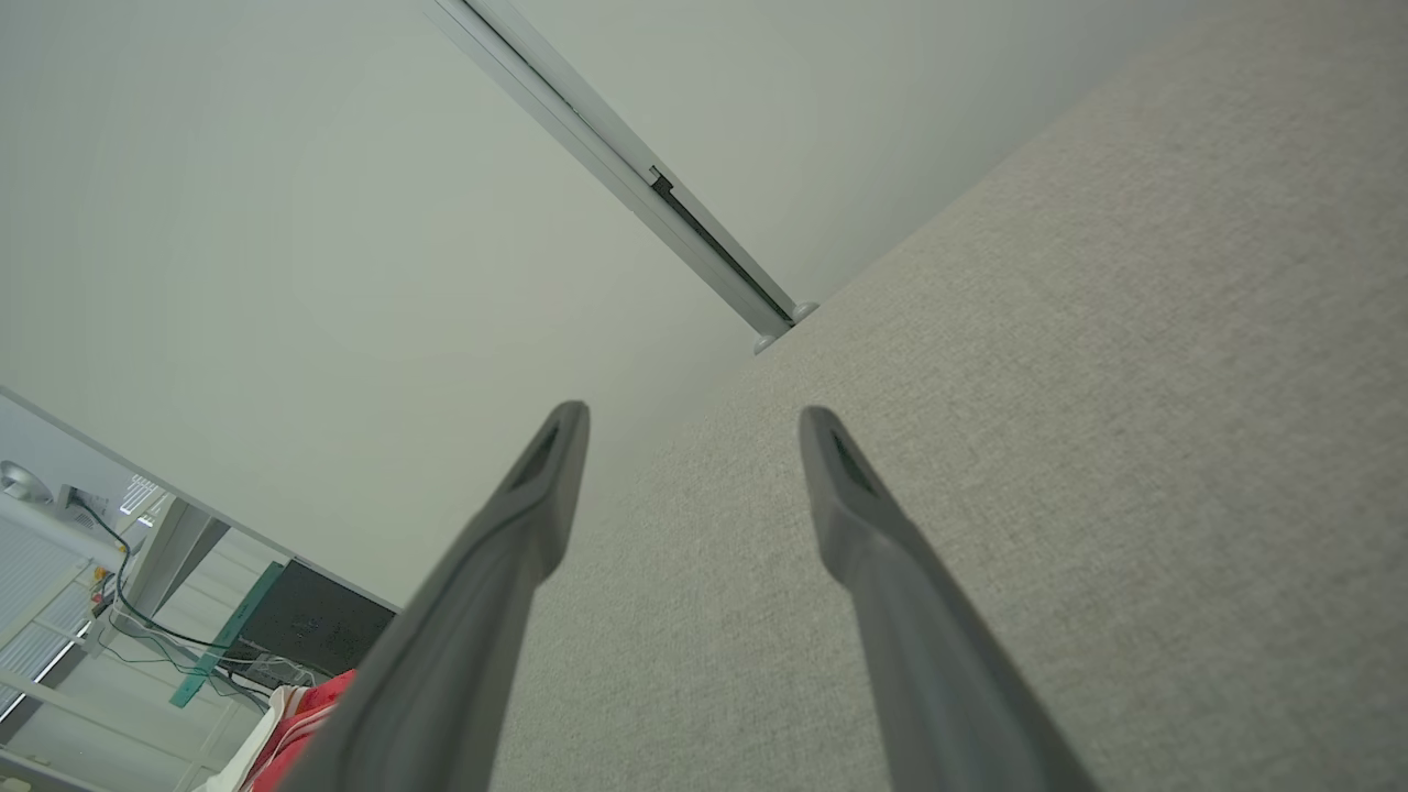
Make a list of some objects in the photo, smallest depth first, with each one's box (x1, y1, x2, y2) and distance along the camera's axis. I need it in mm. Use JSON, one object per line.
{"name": "white partition panel", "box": [474, 0, 1198, 301], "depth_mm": 600}
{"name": "white partition panel", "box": [0, 0, 752, 603], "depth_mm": 711}
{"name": "green strip", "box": [169, 563, 284, 707], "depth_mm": 1560}

